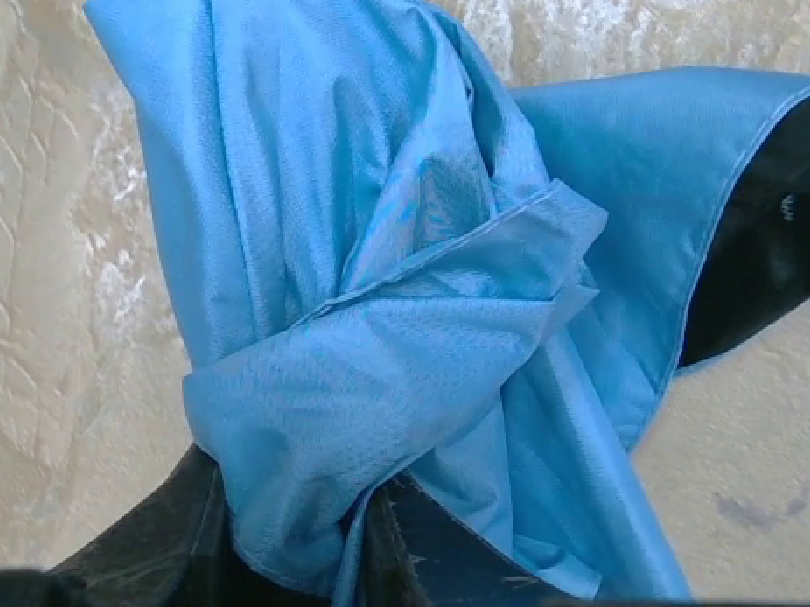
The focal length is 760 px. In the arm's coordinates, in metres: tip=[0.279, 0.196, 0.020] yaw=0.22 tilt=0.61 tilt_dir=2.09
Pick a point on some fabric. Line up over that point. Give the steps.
Fabric: at (462, 251)
Going straight down, the gripper lands at: (300, 482)
Gap right in the picture ≈ 0.028 m
Gap up in the picture ≈ 0.049 m
Picture right, in the arm's axes = (cos(yaw), sin(yaw)) = (cos(0.22), sin(0.22)) = (0.976, 0.218)
Picture up, in the arm's axes = (-sin(yaw), cos(yaw)) = (-0.218, 0.976)
Move = gap right * picture right + gap up * picture up = 0.028 * (0.976, 0.218) + 0.049 * (-0.218, 0.976) = (0.017, 0.054) m
Goal = tip + move = (0.279, 0.196) + (0.017, 0.054) = (0.296, 0.250) m
Distance to move = sqrt(0.017^2 + 0.054^2) = 0.057 m
Already lined up (within 0.02 m)? 0.057 >= 0.02, so no
